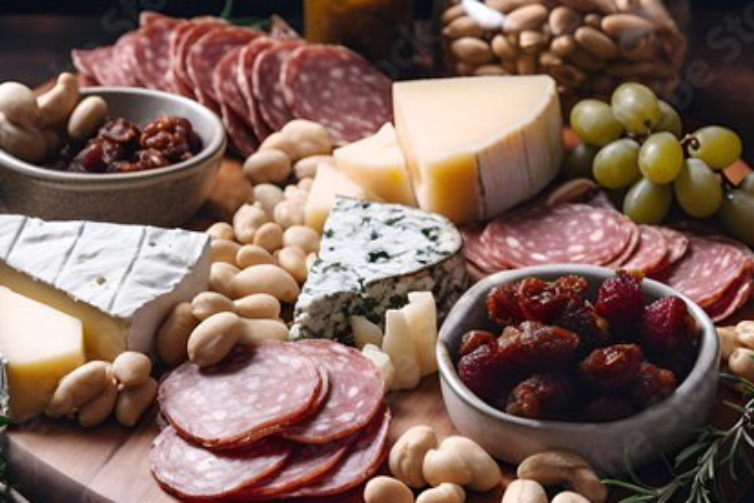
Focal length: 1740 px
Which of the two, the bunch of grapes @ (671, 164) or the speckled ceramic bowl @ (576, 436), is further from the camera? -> The bunch of grapes, I'd say.
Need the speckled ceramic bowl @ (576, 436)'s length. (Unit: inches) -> 4 in.
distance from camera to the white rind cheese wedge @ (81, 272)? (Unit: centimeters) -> Maybe 72 cm.
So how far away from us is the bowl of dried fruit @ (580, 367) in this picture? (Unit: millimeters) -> The depth is 641 mm.
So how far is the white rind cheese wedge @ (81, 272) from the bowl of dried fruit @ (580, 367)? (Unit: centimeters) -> Roughly 21 cm in a straight line.
